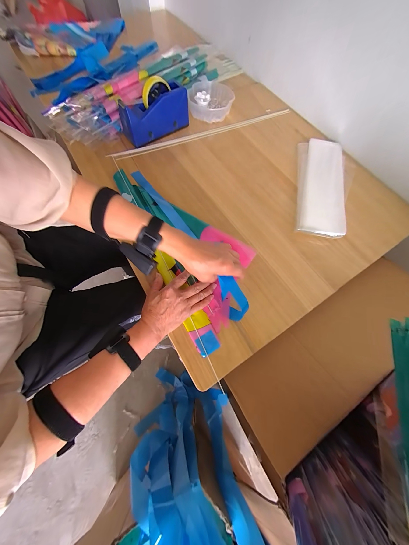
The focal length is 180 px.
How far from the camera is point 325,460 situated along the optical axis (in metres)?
0.298

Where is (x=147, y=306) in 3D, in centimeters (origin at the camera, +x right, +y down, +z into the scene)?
(-10.8, 6.5, 33.6)

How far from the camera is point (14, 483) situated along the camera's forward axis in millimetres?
169

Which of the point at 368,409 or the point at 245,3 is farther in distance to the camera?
the point at 245,3

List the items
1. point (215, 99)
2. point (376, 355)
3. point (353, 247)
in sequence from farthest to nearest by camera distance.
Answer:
point (215, 99)
point (353, 247)
point (376, 355)

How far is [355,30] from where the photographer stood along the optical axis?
64.8cm

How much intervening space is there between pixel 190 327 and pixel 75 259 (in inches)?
12.16

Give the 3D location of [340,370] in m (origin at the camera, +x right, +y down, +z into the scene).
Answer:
(0.291, 0.211, 0.379)

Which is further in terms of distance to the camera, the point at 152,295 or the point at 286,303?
the point at 286,303

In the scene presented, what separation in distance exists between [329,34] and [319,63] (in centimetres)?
13.0

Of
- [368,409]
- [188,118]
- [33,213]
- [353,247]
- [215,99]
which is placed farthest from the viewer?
[215,99]

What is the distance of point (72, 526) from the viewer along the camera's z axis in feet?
1.984

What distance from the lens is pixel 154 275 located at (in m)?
0.390

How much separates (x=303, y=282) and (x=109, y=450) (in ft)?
3.055

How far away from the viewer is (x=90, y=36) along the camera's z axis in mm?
823

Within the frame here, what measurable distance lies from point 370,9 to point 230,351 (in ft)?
3.840

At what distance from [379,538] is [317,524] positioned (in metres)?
0.092

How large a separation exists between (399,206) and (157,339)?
0.767 m

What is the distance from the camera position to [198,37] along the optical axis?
857 millimetres

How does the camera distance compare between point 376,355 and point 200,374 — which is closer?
point 200,374

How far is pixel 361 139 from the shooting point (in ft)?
1.816

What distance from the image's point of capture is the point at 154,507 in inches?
13.90

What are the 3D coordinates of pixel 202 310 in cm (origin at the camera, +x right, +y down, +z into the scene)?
(-0.5, 8.1, 37.8)
